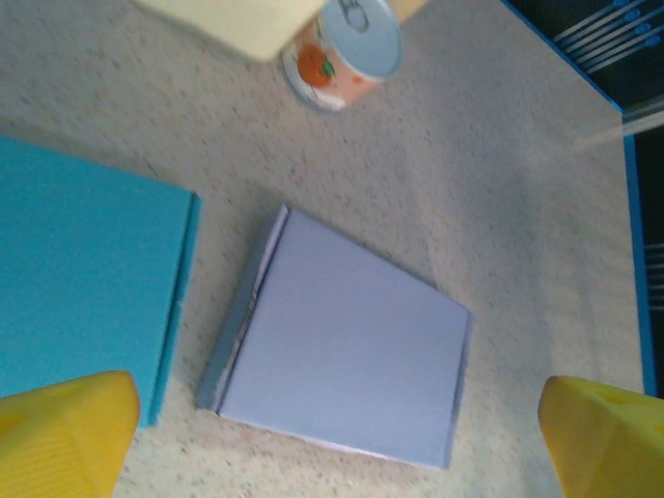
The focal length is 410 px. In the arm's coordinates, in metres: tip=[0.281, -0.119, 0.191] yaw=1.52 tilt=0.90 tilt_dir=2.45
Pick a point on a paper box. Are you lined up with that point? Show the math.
Paper box: pixel (341, 359)
Going straight down, the gripper lands at: (167, 359)
Gap right in the picture ≈ 0.110 m
Gap up in the picture ≈ -0.001 m
Picture right, in the arm's axes = (cos(yaw), sin(yaw)) = (cos(1.52), sin(1.52)) = (0.051, 0.999)
Picture up, in the arm's axes = (-sin(yaw), cos(yaw)) = (-0.999, 0.051)
Move = gap right × picture right + gap up × picture up = 0.110 × (0.051, 0.999) + (-0.001) × (-0.999, 0.051) = (0.007, 0.110) m
Target = tip + move = (0.281, -0.119) + (0.007, 0.110) = (0.288, -0.009) m
Length of the move = √(0.007² + 0.110²) = 0.110 m
Lined up (within 0.02 m)? 0.110 ≥ 0.02, so no
